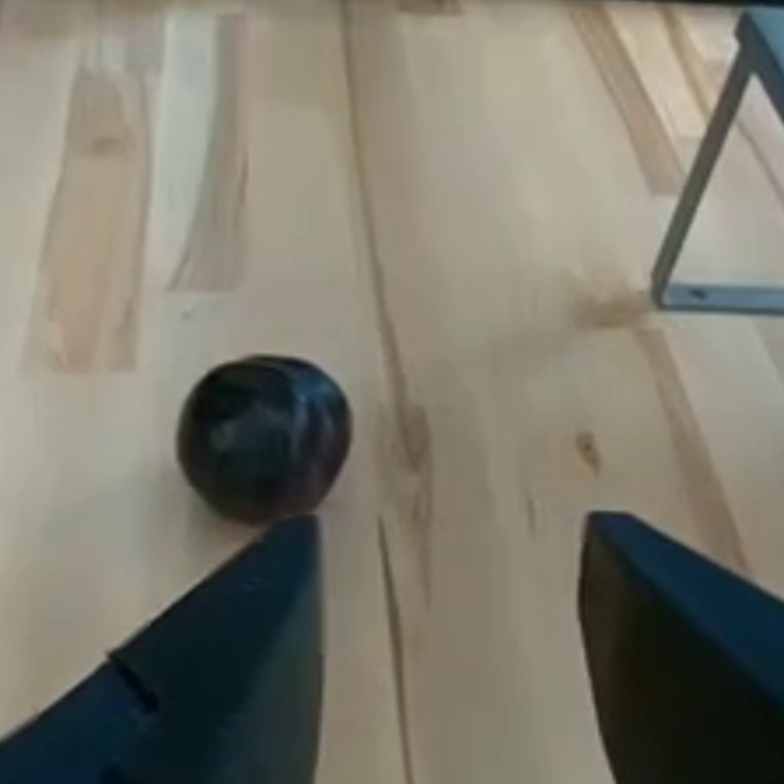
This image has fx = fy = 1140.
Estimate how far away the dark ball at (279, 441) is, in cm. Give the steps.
Actual span ≈ 5.8 cm
Edges: (176, 441), (351, 441)
Span in pixels = 351 − 176 = 175 px
Distance = focal length × actual span / span in pixels = 1140 × 5.8 / 175 = 37.8 cm
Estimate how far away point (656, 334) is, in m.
0.495
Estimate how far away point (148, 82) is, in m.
0.593
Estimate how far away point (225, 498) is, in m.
0.371
